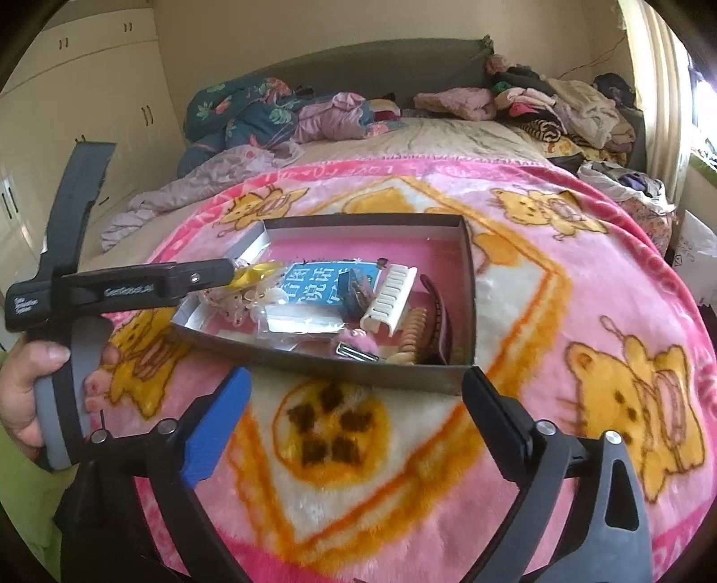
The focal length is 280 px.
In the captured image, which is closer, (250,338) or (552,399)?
(552,399)

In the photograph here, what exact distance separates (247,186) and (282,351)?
58.6 centimetres

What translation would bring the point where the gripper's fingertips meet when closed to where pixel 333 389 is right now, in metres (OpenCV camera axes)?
(-0.020, 0.041, 0.089)

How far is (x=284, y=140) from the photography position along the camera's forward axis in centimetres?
112.0

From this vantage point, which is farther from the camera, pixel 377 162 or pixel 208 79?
pixel 208 79

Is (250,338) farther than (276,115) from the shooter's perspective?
No

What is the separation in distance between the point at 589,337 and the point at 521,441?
22.3 centimetres

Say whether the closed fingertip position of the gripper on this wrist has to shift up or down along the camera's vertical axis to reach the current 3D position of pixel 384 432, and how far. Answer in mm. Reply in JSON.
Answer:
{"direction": "down", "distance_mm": 66}

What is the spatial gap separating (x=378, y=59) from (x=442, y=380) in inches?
82.19

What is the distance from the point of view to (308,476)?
168 millimetres

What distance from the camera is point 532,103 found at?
96.4 centimetres

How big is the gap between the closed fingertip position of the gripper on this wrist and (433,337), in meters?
0.097

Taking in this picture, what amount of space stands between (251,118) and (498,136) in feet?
3.628

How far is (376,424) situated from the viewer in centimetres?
19.1

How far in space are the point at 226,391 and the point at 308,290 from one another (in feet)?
0.730

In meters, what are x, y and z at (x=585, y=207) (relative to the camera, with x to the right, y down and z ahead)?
(0.437, -0.166, 0.368)

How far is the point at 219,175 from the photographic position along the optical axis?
2.853ft

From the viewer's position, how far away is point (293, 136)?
45.10 inches

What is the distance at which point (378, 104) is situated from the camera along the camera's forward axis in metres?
1.465

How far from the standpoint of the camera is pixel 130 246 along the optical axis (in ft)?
2.230

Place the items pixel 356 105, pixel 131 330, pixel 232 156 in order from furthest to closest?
pixel 356 105
pixel 232 156
pixel 131 330

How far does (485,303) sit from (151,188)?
9.226 feet

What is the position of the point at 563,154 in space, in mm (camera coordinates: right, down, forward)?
(1104, -745, 1007)

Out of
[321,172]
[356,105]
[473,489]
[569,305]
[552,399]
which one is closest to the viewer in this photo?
[473,489]

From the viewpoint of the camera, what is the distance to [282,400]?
8.44 inches

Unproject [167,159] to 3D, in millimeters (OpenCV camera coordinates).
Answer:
(-1871, -1348, 2023)

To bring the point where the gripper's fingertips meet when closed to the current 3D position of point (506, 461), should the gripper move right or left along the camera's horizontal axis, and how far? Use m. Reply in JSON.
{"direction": "right", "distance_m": 0.047}
